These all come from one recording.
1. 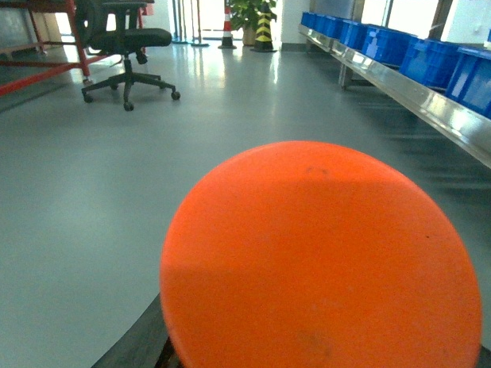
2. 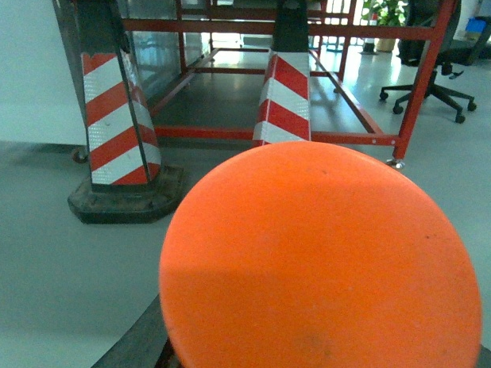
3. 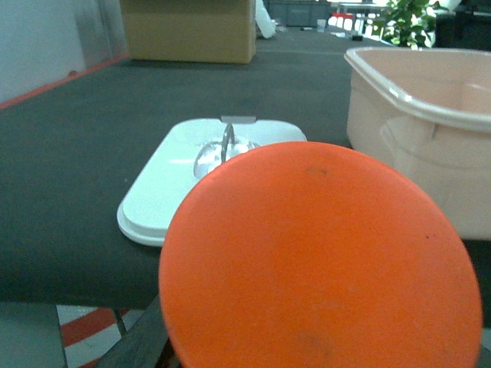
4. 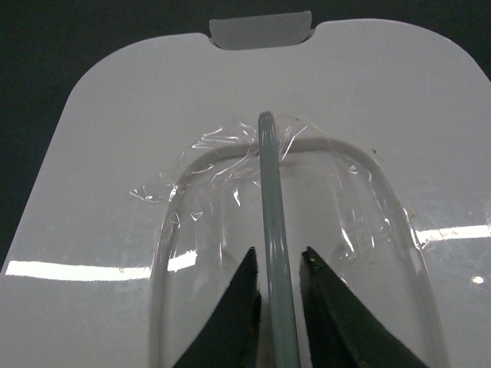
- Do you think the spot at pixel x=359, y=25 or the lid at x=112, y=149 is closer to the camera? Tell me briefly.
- That would be the lid at x=112, y=149.
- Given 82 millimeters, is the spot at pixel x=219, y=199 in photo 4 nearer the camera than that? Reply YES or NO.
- NO
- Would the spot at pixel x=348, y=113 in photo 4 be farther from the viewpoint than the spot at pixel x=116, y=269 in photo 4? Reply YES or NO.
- YES
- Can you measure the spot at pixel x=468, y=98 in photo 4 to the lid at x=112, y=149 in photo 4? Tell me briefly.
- About 176 millimeters apart.
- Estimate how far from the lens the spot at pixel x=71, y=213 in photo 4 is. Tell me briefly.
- The camera is 136 millimeters from the spot at pixel x=71, y=213 in photo 4.
